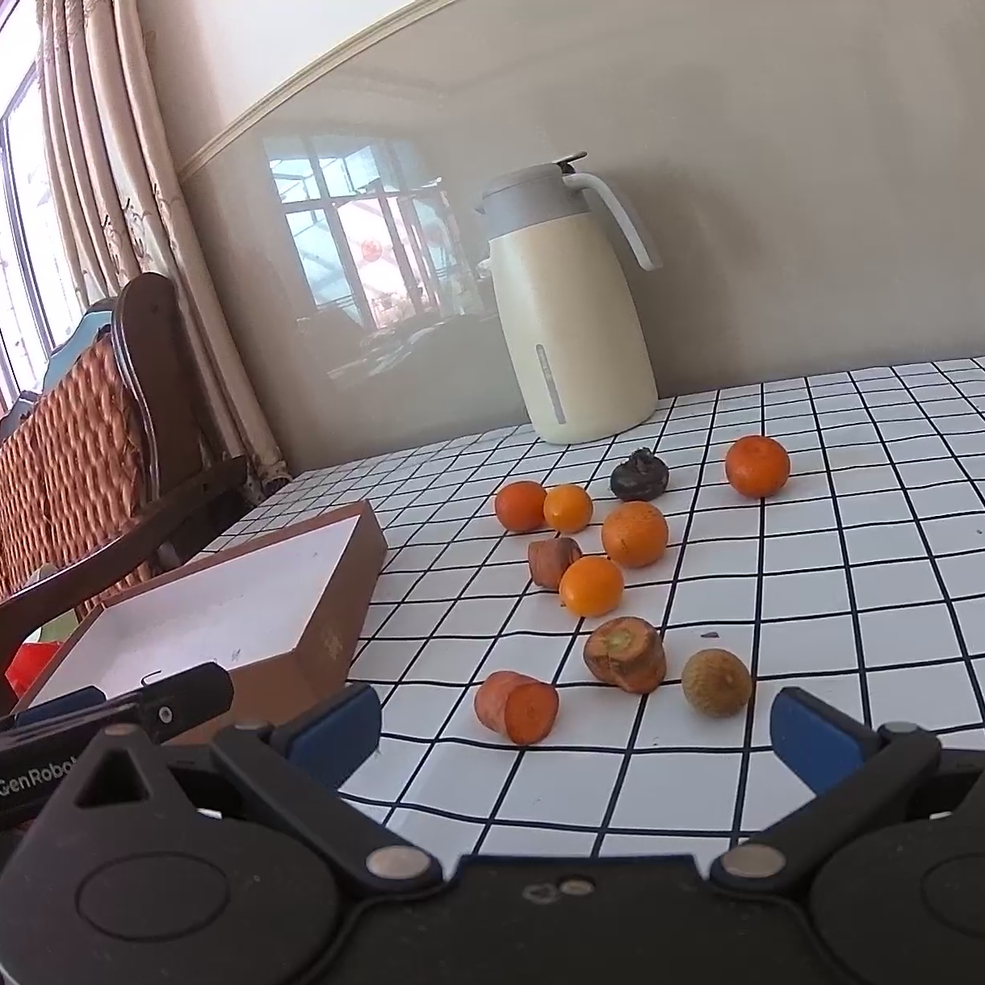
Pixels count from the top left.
**Question:** Does the dark fruit seen at column 639, row 475 have a width larger than 2 centimeters?
**Answer:** Yep.

**Question:** Taking the dark fruit seen at column 639, row 475 as the reference, is the brownish round fruit seen at column 716, row 683 closer or farther from the camera's point of view?
**Answer:** Closer.

**Question:** With respect to the picture, does the dark fruit seen at column 639, row 475 head down or up to reach the brownish round fruit seen at column 716, row 683?
**Answer:** Down.

